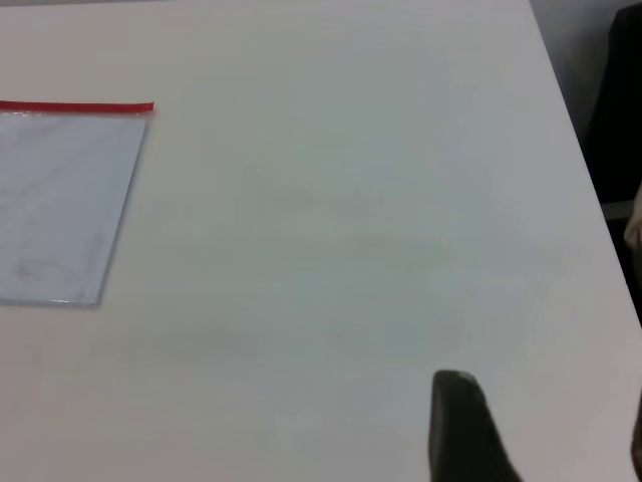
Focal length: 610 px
Q1. How much distance separates the camera from the surface at (328, 48)? Give it in mm.
A1. 657 millimeters

Q2. Tell me the distance from the camera to the surface at (559, 362). Give it in mm.
A2. 462 millimeters

Q3. The surface at (515, 384): more than 210 millimeters from the lens or not?
A3. Yes

